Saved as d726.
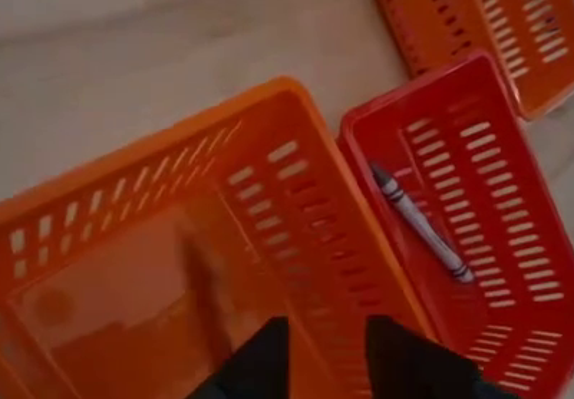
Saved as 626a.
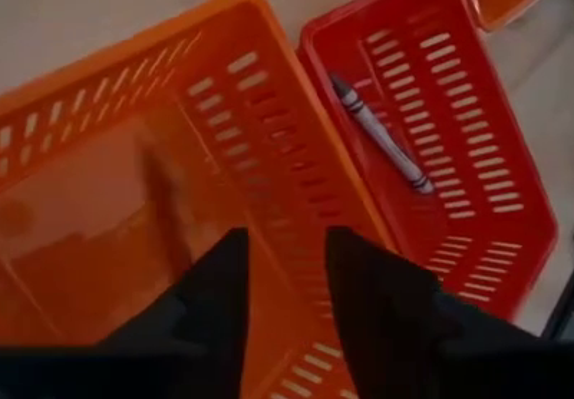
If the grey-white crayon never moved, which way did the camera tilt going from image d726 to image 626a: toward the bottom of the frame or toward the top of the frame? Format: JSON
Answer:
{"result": "toward the bottom of the frame"}
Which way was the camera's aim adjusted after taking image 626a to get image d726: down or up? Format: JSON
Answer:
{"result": "up"}
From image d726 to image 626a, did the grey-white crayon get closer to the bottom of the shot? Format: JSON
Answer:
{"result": "no"}
